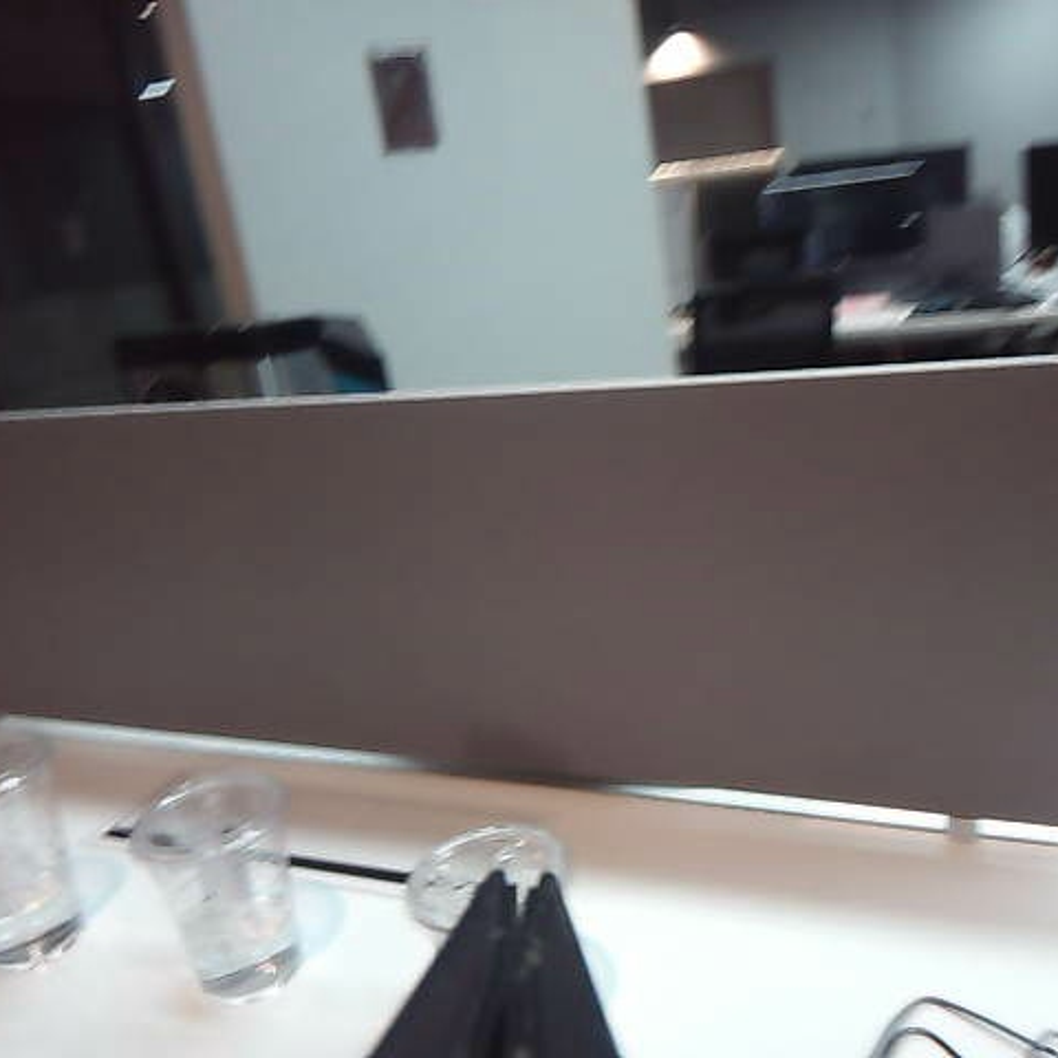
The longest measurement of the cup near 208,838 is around 14 centimeters.
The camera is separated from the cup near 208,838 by 65 centimeters.
